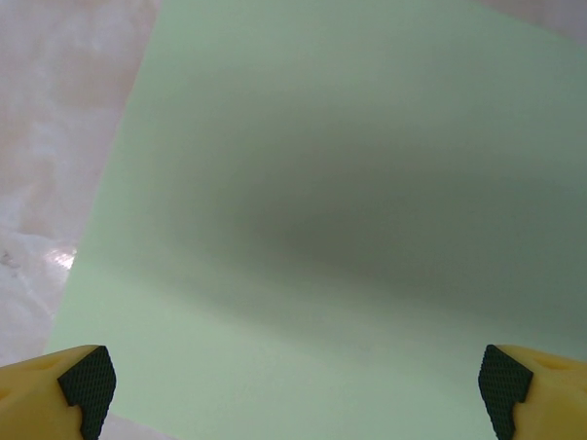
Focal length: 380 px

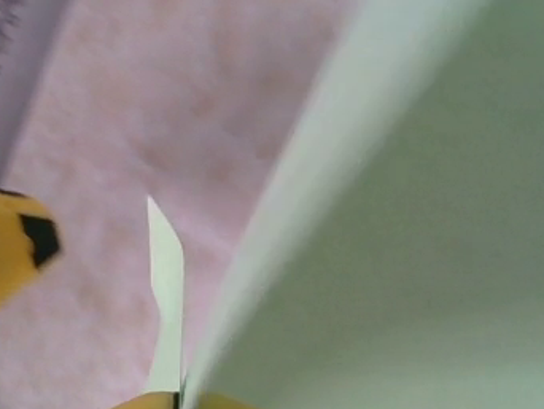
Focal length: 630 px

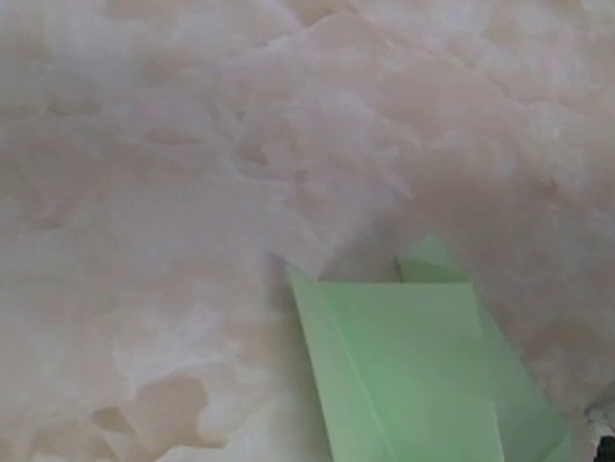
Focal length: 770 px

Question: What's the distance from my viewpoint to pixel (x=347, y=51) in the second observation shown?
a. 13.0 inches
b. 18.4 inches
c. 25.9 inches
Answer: a. 13.0 inches

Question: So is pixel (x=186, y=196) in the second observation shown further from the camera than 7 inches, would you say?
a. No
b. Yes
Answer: b. Yes

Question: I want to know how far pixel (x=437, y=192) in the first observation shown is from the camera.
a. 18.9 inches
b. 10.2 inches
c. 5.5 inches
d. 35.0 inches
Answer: c. 5.5 inches

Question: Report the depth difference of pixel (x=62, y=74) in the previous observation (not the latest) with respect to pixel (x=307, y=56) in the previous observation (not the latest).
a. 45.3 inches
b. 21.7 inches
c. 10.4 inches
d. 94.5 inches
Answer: c. 10.4 inches

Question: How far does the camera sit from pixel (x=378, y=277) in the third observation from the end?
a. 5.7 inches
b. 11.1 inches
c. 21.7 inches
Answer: a. 5.7 inches

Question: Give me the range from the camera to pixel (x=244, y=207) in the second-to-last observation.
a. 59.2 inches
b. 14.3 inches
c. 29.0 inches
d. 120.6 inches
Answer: b. 14.3 inches

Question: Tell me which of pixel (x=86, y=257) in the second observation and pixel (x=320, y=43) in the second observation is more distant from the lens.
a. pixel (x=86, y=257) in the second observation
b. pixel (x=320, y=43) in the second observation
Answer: a. pixel (x=86, y=257) in the second observation

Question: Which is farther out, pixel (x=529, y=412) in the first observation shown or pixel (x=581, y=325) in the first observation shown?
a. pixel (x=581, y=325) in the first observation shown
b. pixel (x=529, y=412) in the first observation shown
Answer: a. pixel (x=581, y=325) in the first observation shown

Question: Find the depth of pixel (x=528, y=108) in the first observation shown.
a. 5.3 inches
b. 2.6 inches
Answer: a. 5.3 inches

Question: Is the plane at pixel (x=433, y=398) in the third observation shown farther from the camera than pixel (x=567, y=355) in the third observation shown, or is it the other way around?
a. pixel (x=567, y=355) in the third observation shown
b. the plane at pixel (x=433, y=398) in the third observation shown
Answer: a. pixel (x=567, y=355) in the third observation shown

